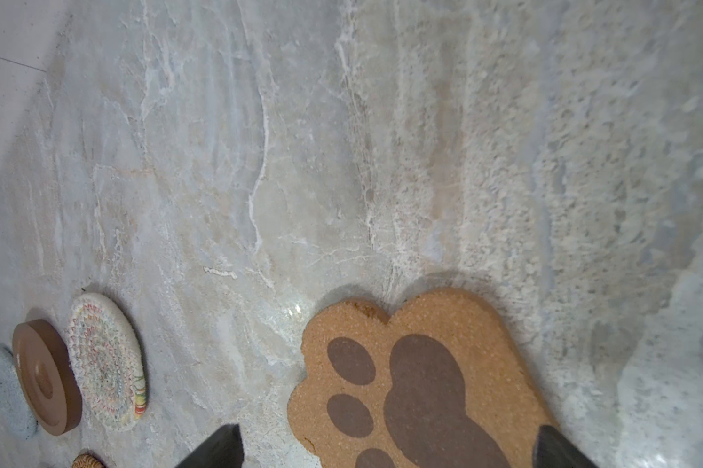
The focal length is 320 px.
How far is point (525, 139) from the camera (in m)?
0.10
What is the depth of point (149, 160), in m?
0.20
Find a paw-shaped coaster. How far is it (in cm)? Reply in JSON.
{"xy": [419, 413], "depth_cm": 13.2}
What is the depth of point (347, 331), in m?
0.14
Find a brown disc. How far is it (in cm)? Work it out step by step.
Pixel: (49, 387)
Opposite edges: (29, 321), (63, 432)
Size in pixels = sqrt((63 - 29)^2 + (432 - 321)^2) = 116 px
Physical size ≈ 10.6 cm
Distance = focal length * physical size / size in pixels = 320 * 10.6 / 116 = 29.2 cm
